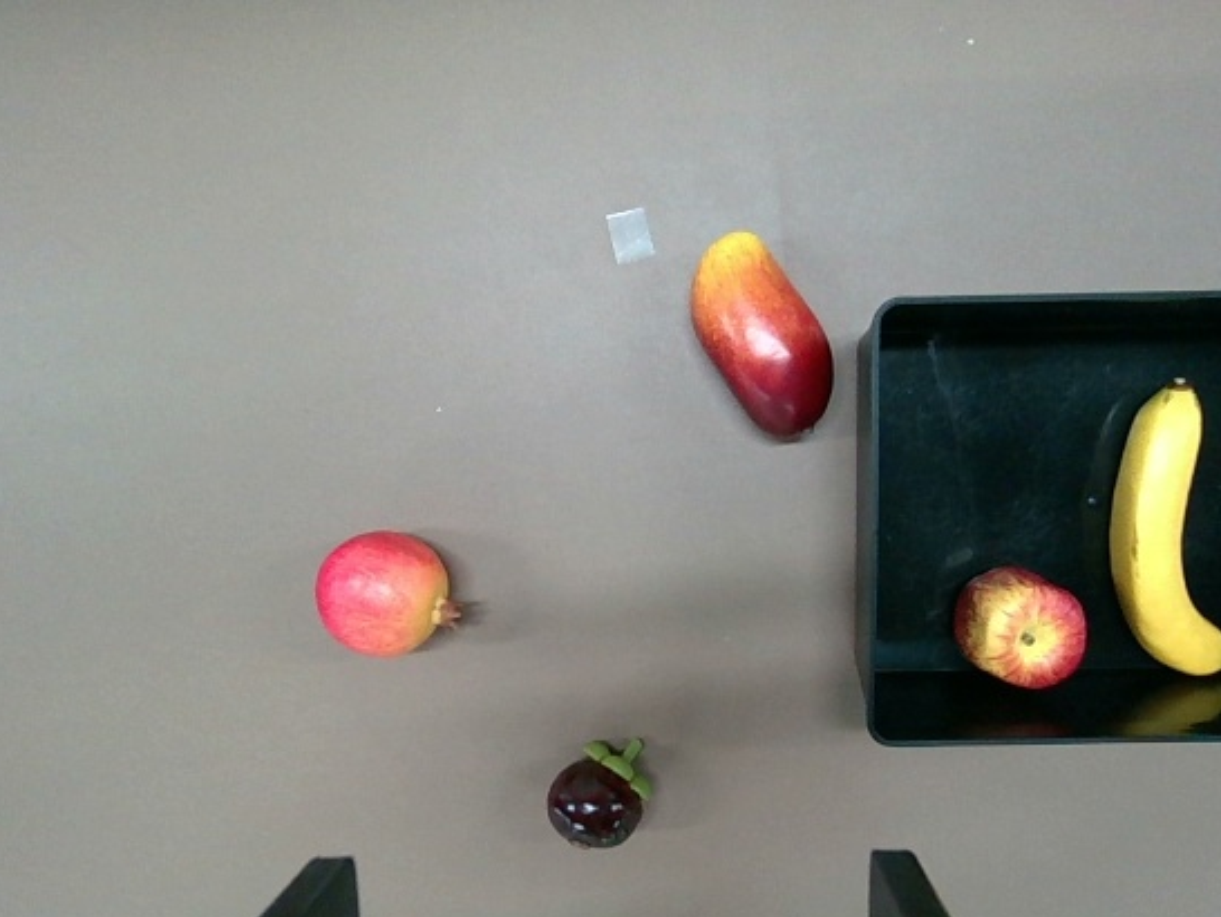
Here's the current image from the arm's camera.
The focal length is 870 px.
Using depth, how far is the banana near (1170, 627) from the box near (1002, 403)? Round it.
17 centimeters

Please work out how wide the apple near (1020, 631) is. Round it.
8 centimeters

